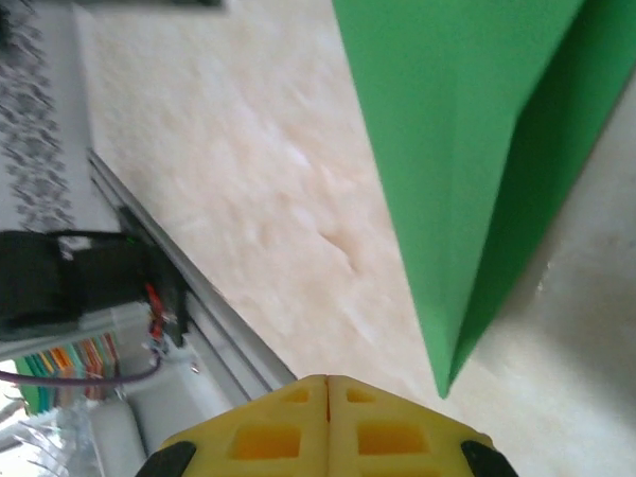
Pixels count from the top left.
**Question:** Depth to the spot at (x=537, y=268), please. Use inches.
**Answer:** 3.9 inches

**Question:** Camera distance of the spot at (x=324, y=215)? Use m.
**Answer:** 0.164 meters

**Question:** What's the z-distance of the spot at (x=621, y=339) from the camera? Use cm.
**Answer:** 8.6 centimeters

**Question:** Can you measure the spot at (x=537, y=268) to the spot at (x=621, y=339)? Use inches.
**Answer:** 0.9 inches

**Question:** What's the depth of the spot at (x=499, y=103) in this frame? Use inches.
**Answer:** 3.7 inches

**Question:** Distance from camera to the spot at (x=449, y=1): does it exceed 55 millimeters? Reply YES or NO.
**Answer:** YES

